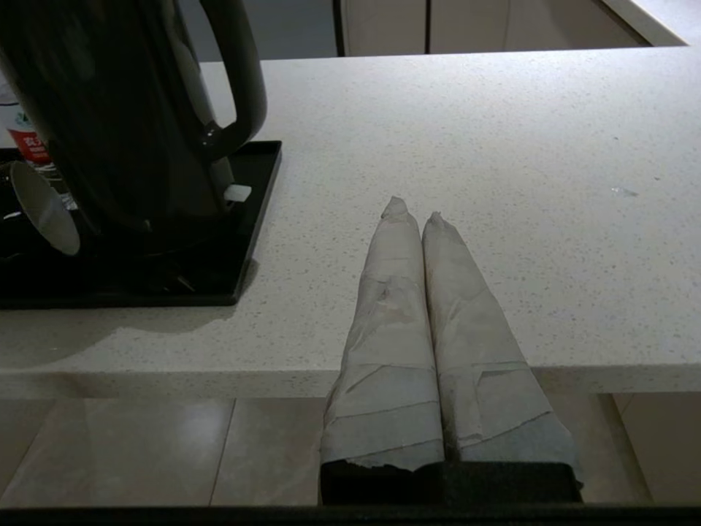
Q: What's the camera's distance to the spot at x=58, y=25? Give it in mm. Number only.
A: 302
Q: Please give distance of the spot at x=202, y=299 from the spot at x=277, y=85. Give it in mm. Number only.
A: 419
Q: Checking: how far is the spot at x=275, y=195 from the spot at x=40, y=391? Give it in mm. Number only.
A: 261
